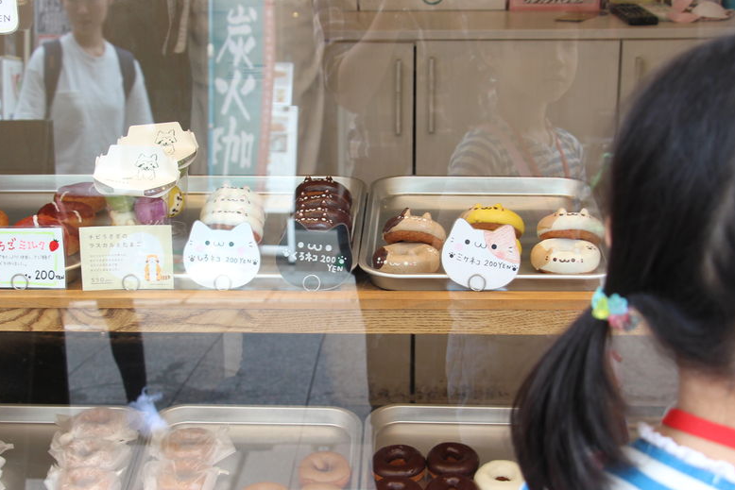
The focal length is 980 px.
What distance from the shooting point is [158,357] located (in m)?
1.84

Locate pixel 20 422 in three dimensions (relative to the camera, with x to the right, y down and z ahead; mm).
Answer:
(-655, 335, 1845)

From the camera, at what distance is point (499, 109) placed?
5.38 ft

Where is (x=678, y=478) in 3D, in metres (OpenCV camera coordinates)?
(0.24, 0.18, 0.75)

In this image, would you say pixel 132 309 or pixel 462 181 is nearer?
pixel 132 309

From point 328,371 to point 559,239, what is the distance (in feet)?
1.83

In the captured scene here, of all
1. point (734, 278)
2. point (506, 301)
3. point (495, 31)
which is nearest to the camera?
point (734, 278)

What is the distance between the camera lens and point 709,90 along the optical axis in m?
0.66

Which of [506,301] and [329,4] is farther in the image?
[329,4]

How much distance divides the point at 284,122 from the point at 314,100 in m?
0.07

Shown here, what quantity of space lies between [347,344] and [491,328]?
0.45 m

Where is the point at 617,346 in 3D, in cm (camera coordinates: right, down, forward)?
(37, 15, 147)

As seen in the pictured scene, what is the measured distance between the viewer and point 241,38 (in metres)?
1.74

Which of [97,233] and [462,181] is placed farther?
[462,181]

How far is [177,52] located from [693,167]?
1181 mm

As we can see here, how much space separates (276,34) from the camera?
5.57ft

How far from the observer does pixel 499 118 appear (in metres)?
1.64

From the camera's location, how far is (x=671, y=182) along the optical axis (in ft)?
2.18

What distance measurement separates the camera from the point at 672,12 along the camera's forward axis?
1.43m

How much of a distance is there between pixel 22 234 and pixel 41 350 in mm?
588

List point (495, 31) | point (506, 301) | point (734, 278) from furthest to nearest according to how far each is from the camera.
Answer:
1. point (495, 31)
2. point (506, 301)
3. point (734, 278)

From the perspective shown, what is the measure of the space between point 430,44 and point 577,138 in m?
0.29

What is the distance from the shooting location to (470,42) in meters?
1.62
